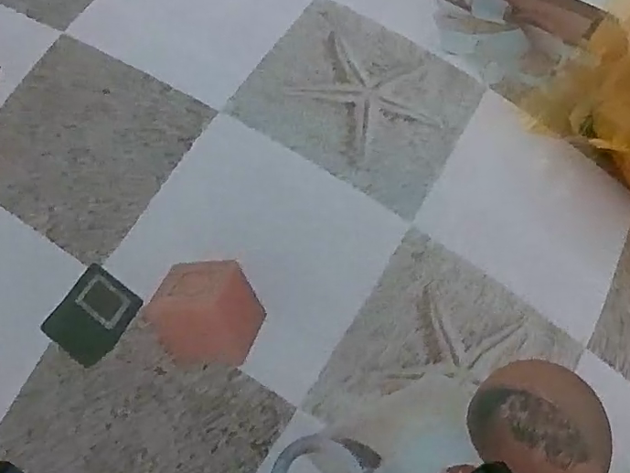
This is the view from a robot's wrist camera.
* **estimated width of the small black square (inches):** 1.0
